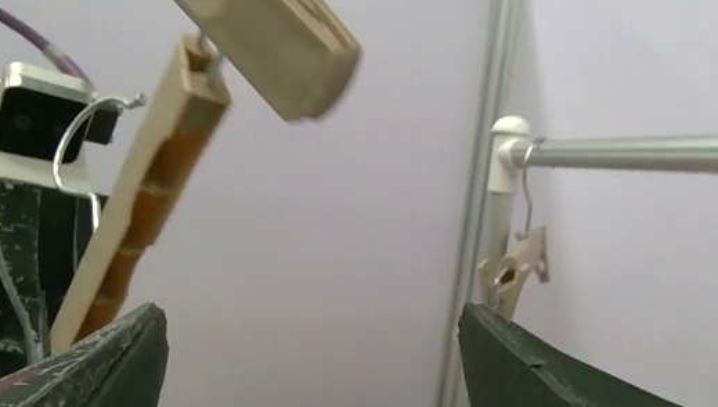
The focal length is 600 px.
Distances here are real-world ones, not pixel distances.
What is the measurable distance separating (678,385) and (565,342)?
0.164 metres

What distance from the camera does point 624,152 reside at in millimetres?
373

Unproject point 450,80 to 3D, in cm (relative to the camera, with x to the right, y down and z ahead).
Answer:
(13.8, -18.6, 93.0)

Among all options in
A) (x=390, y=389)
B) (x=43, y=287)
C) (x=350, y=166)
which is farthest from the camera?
(x=390, y=389)

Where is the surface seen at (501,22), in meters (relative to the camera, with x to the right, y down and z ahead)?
(0.215, -0.273, 0.932)

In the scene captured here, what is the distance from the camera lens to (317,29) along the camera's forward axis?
12.5 cm

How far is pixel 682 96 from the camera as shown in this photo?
2.285 ft

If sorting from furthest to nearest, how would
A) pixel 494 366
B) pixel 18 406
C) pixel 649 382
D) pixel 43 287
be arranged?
pixel 649 382, pixel 43 287, pixel 494 366, pixel 18 406

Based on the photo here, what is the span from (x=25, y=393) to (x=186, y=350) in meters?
0.755

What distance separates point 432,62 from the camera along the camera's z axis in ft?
2.997

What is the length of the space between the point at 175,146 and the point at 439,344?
0.875 m

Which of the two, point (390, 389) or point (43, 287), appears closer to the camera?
point (43, 287)

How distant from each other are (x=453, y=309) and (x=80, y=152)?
2.451 ft

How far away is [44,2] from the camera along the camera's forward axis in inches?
26.67

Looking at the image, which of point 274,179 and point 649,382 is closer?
point 649,382

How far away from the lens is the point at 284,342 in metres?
0.859

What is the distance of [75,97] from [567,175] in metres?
0.691

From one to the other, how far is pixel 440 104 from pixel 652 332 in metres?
0.436

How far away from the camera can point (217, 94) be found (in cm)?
15.3

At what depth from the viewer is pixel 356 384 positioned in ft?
3.021

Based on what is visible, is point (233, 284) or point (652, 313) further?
point (233, 284)

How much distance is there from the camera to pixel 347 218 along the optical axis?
0.881 m

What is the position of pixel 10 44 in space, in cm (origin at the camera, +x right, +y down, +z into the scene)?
(-39.3, -17.8, 66.2)
